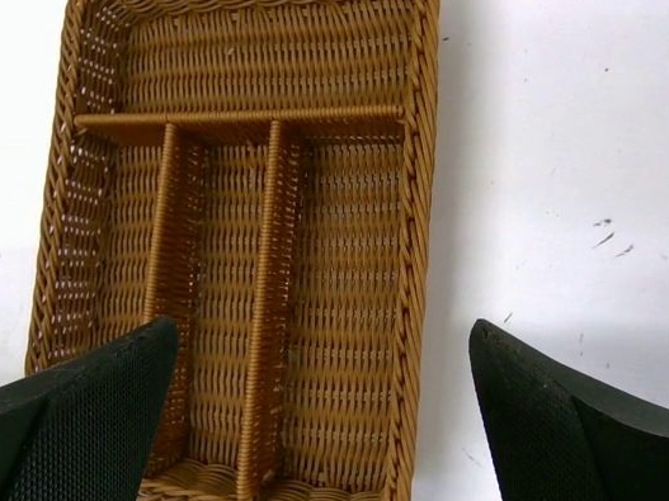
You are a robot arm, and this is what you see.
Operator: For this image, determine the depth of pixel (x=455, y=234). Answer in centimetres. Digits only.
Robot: 34.7
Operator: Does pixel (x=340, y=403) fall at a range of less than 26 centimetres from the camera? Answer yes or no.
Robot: No
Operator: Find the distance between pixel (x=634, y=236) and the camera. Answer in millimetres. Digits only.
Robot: 313
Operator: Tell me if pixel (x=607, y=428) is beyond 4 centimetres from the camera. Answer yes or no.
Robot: Yes
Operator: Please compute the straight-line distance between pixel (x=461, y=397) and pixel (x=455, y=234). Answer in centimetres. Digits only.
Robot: 11.2
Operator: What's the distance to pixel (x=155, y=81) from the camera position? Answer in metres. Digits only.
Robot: 0.426
